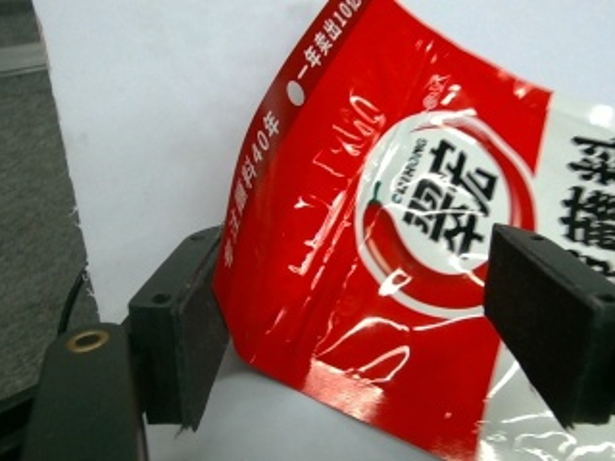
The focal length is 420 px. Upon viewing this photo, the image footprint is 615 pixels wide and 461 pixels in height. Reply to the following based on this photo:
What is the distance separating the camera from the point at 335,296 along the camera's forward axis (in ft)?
0.387

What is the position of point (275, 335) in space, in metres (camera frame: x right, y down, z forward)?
(-0.008, 0.028, 0.111)

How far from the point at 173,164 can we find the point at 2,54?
3.667ft

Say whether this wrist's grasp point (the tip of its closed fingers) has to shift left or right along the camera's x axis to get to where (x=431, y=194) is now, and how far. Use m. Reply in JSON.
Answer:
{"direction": "right", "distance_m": 0.029}

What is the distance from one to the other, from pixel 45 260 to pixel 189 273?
0.798 meters

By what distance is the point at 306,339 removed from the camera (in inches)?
4.40

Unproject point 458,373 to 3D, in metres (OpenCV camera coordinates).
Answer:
(0.042, 0.040, 0.114)

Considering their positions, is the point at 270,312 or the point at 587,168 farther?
the point at 587,168

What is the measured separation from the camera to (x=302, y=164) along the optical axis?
130 mm

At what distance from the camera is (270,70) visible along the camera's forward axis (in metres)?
0.173

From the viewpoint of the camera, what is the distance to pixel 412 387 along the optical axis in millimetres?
111

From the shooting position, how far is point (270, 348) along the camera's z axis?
109mm

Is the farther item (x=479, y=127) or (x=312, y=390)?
(x=479, y=127)

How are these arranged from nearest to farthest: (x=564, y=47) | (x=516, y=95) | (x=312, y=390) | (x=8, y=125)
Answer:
1. (x=312, y=390)
2. (x=516, y=95)
3. (x=564, y=47)
4. (x=8, y=125)

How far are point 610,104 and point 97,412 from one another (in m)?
0.226

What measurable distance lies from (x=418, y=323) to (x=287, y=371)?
0.040 metres

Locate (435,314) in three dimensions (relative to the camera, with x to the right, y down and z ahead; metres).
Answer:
(0.037, 0.024, 0.121)

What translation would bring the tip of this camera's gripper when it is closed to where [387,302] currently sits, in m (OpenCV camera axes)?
(0.010, 0.014, 0.008)

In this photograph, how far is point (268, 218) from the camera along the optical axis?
118mm

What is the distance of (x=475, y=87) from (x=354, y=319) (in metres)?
0.115

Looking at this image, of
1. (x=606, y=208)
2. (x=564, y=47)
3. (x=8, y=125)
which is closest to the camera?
(x=606, y=208)

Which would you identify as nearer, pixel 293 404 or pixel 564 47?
pixel 293 404

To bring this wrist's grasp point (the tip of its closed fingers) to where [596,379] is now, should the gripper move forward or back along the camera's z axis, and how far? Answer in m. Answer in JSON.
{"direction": "back", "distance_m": 0.046}

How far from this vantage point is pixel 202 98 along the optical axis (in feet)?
0.528

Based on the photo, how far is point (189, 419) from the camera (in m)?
0.070

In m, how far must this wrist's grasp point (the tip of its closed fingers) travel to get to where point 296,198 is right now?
0.027
